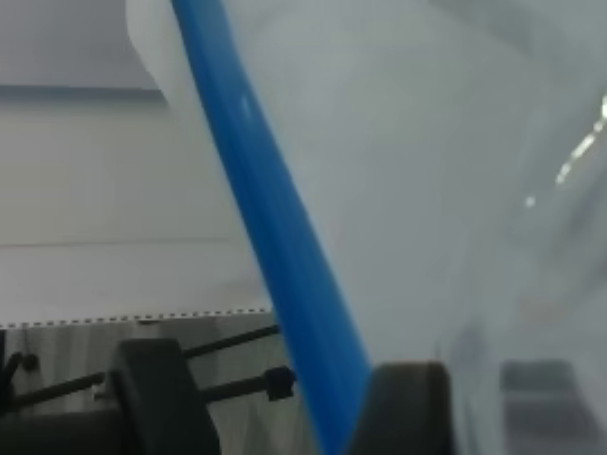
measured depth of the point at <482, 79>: 43.6cm
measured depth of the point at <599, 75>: 37.4cm
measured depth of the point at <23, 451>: 57.0cm
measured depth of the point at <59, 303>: 166.1cm
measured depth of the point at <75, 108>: 150.6cm
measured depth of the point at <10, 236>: 158.8cm
